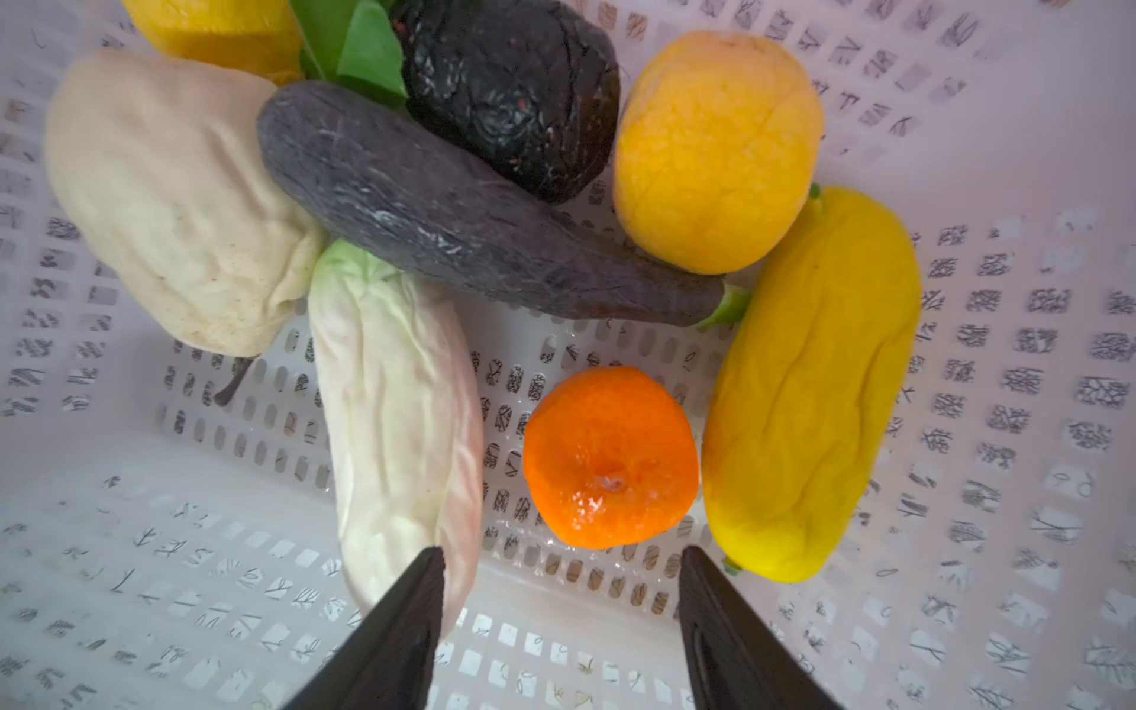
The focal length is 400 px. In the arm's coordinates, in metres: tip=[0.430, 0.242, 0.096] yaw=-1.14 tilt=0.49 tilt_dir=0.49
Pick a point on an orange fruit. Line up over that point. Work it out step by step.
Orange fruit: pixel (609, 439)
Where the gripper would land: (560, 520)
Offset right in the picture ≈ 0.015 m
Offset up in the picture ≈ 0.024 m
Picture right, in the arm's axes = (cos(yaw), sin(yaw)) = (cos(-1.14), sin(-1.14)) = (0.418, -0.909)
Picture up, in the arm's axes = (-sin(yaw), cos(yaw)) = (0.909, 0.418)
Move = offset right · picture right + offset up · picture up = 0.015 · (0.418, -0.909) + 0.024 · (0.909, 0.418) = (0.028, -0.004) m
New position = tip + move = (0.430, 0.242) + (0.028, -0.004) = (0.458, 0.238) m
Distance to move = √(0.028² + (-0.004)²) = 0.028 m
Already lined up (within 0.02 m)? 0.028 ≥ 0.02, so no
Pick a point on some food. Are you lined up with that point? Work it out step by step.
Food: pixel (723, 114)
Where the gripper would land: (560, 520)
Offset right in the picture ≈ 0.043 m
Offset up in the picture ≈ 0.106 m
Picture right, in the arm's axes = (cos(yaw), sin(yaw)) = (cos(-1.14), sin(-1.14)) = (0.418, -0.909)
Picture up, in the arm's axes = (-sin(yaw), cos(yaw)) = (0.909, 0.418)
Move = offset right · picture right + offset up · picture up = 0.043 · (0.418, -0.909) + 0.106 · (0.909, 0.418) = (0.114, 0.005) m
New position = tip + move = (0.430, 0.242) + (0.114, 0.005) = (0.544, 0.247) m
Distance to move = √(0.114² + 0.005²) = 0.114 m
Lined up (within 0.02 m)? 0.114 ≥ 0.02, so no
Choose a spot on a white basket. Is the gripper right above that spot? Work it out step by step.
White basket: pixel (175, 597)
Where the gripper would land: (560, 520)
Offset right in the picture ≈ -0.127 m
Offset up in the picture ≈ -0.025 m
Picture right, in the arm's axes = (cos(yaw), sin(yaw)) = (cos(-1.14), sin(-1.14)) = (0.418, -0.909)
Picture up, in the arm's axes = (-sin(yaw), cos(yaw)) = (0.909, 0.418)
Move = offset right · picture right + offset up · picture up = -0.127 · (0.418, -0.909) + (-0.025) · (0.909, 0.418) = (-0.076, 0.105) m
New position = tip + move = (0.430, 0.242) + (-0.076, 0.105) = (0.354, 0.347) m
Distance to move = √((-0.076)² + 0.105²) = 0.130 m
Lined up (within 0.02 m)? 0.130 ≥ 0.02, so no
